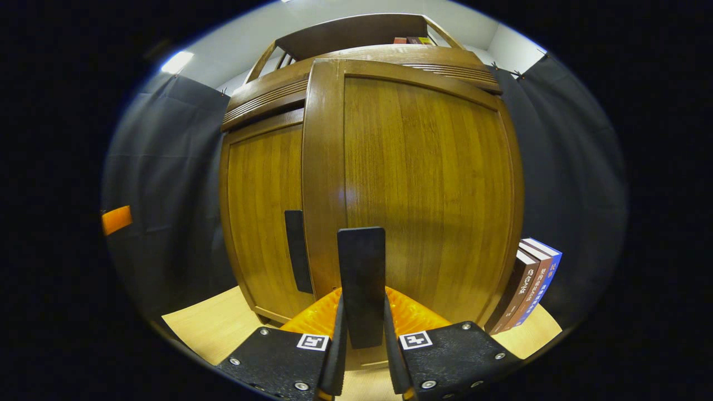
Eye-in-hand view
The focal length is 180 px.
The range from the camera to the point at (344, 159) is 17.1 cm.
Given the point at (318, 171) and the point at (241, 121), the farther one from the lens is the point at (241, 121).
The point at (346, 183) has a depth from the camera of 17.2 cm.
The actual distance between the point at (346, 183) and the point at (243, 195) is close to 24.6 cm.
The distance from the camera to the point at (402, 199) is 18.4 cm.
